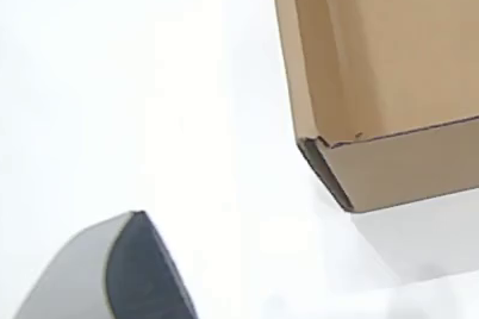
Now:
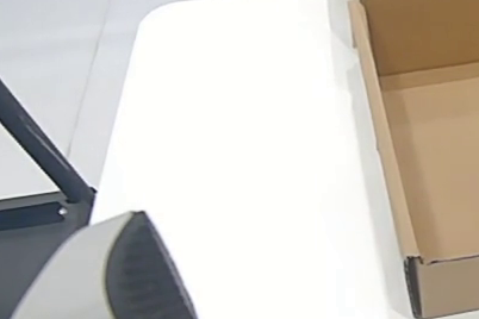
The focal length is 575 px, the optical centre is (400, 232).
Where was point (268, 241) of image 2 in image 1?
[173, 121]
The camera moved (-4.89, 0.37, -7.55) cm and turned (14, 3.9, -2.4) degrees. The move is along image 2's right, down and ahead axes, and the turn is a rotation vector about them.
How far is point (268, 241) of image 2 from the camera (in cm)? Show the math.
Match in image 1: (173, 121)
Lens distortion: small
With the camera's turn undone = (173, 121) rotated by (-14, -3.9, 2.4) degrees = (133, 251)
Shift in x = 133 - 268 = -135 px
Pixels from centre = 133 - 400 = -267 px
Depth = (focal length × move right - pixels from centre × move ahead) / shift = (575 × (-4.89) - (-267) × (-7.55)) / (-135) = (-2811.75 - 2015.85) / (-135) = -4827.6 / (-135) = 35.8 cm
